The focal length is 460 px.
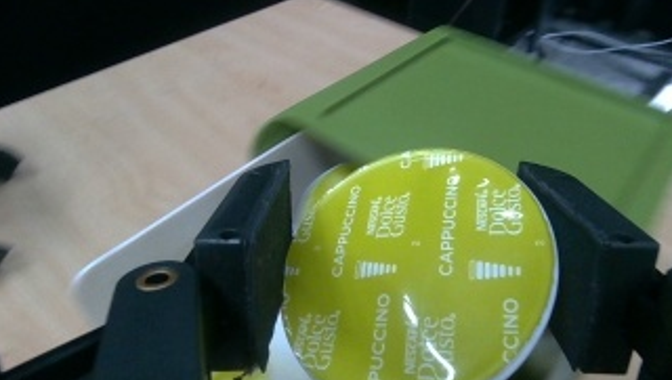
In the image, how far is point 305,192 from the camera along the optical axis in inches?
8.30

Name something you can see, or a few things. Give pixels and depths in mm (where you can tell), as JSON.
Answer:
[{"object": "yellow-green coffee capsule", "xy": [421, 284]}, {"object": "green box lid", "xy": [500, 120], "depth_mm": 196}, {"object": "white tray", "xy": [143, 242], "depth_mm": 168}]

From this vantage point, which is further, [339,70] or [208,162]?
[339,70]

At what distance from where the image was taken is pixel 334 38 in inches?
20.68

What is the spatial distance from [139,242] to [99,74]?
36.7cm

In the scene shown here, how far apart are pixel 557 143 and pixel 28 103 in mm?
448

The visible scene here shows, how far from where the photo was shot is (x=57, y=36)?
2.603ft

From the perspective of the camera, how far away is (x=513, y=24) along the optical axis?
1676 millimetres

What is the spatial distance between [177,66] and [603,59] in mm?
1789

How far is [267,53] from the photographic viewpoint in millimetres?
496

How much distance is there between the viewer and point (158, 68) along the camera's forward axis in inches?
18.59

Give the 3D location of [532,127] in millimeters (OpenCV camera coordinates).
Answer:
(85, -27, 193)

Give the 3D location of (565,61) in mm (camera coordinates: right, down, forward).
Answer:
(891, -496, 1710)

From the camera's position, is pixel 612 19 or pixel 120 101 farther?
pixel 612 19

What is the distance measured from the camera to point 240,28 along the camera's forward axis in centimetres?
54.0

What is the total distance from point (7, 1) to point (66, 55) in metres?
0.124

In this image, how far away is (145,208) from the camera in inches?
13.20

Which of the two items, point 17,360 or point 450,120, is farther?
point 17,360
